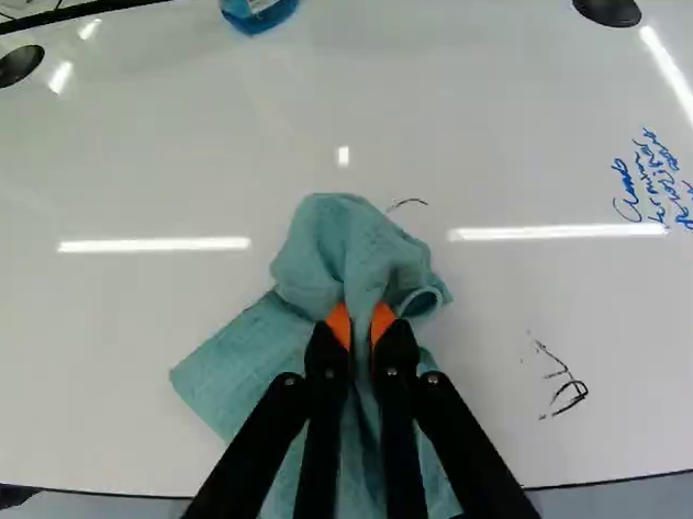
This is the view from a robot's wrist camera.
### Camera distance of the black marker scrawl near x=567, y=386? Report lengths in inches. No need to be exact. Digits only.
7

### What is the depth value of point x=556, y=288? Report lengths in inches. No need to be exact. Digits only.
8

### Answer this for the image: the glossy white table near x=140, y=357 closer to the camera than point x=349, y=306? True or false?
false

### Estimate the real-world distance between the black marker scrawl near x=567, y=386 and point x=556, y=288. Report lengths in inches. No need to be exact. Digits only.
3

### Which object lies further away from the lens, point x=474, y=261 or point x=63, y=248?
point x=63, y=248

